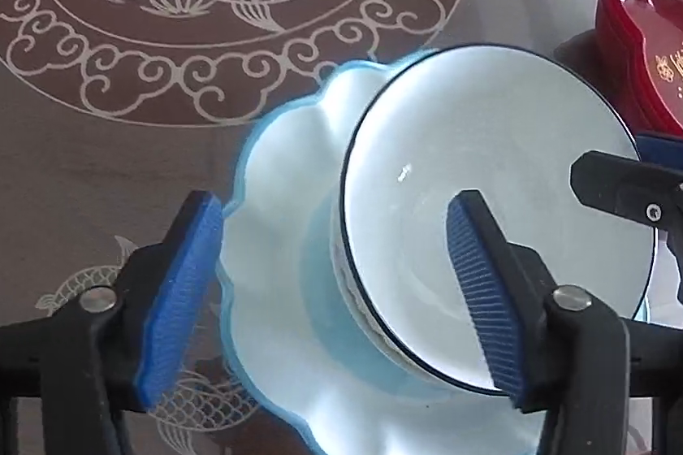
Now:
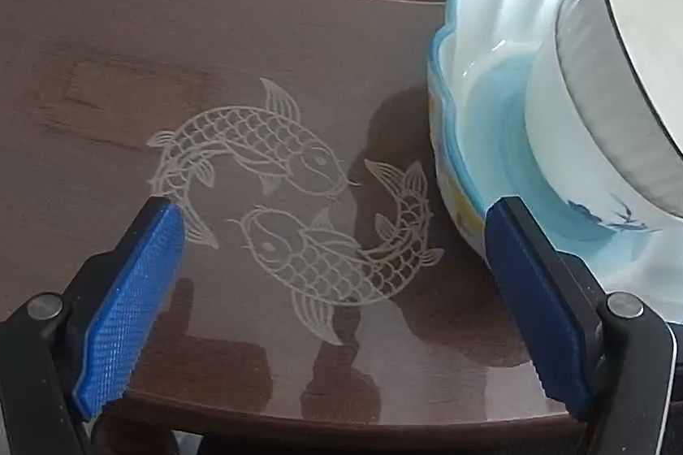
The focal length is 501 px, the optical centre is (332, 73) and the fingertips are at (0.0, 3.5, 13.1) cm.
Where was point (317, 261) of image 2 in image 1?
[174, 396]
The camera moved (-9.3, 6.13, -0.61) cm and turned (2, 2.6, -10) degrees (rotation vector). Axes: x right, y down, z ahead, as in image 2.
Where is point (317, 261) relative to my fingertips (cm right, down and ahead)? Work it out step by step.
In image 1: (174, 396)
Lens distortion: too large to triangulate
Depth ≈ 17.1 cm
Right of the camera ≈ -0.6 cm
Down from the camera ≈ 6.7 cm
From the fingertips = (right, down, depth) - fingertips = (-0.6, 6.7, 17.1) - (0.0, 3.5, 13.1) = (-0.6, 3.2, 4.0) cm
Between the fingers? no
